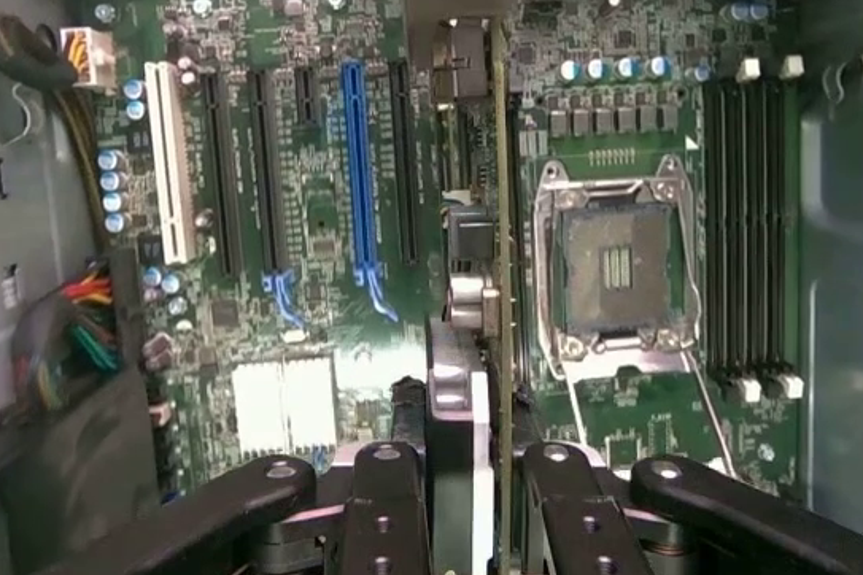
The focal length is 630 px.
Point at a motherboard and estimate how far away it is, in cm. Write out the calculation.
Pixel: (290, 172)
Opposite edges: (106, 200), (797, 198)
Size in pixels = sqrt((797 - 106)^2 + (200 - 198)^2) = 691 px
Real size: about 31.5 cm
Distance from the camera = focal length * real size / size in pixels = 630 * 31.5 / 691 = 28.7 cm
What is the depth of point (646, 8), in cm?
28.3
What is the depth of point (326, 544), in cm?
9.3
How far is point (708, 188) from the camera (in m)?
0.290
